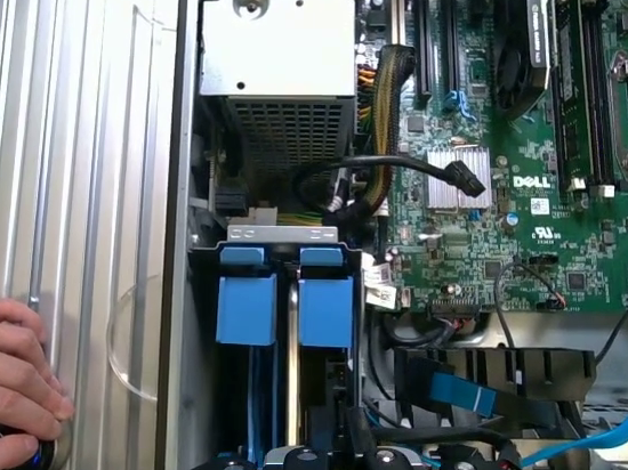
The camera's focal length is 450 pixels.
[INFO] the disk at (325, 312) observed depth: 0.18 metres.
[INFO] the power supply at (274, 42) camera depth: 0.18 metres.
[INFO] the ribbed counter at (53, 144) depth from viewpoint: 0.36 metres.
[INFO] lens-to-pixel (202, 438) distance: 0.20 metres.
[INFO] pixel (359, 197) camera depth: 0.26 metres.
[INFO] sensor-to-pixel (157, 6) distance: 0.38 metres.
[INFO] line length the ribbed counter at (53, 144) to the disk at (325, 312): 0.30 metres.
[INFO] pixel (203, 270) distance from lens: 0.18 metres.
